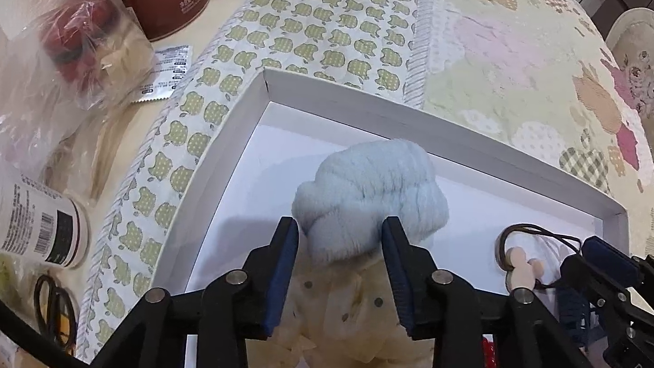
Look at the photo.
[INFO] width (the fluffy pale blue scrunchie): 1.9 in
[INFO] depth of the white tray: 7.2 in
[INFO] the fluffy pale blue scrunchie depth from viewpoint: 4.7 in
